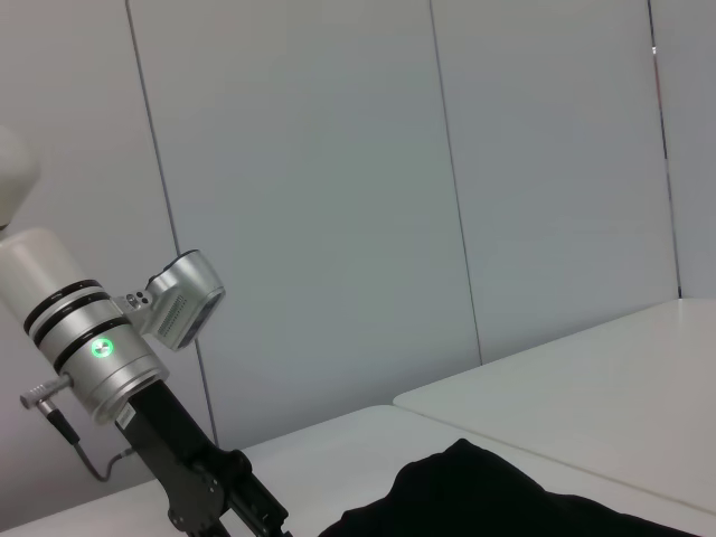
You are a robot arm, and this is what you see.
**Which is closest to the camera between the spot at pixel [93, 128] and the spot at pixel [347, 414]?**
the spot at pixel [93, 128]

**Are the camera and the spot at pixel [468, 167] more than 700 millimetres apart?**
yep

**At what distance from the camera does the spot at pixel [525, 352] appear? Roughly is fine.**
976 millimetres

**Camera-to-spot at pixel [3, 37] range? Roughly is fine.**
708 millimetres

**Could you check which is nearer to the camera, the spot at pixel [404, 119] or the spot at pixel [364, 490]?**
the spot at pixel [364, 490]

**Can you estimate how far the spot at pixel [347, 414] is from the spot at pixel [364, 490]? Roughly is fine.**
294 millimetres

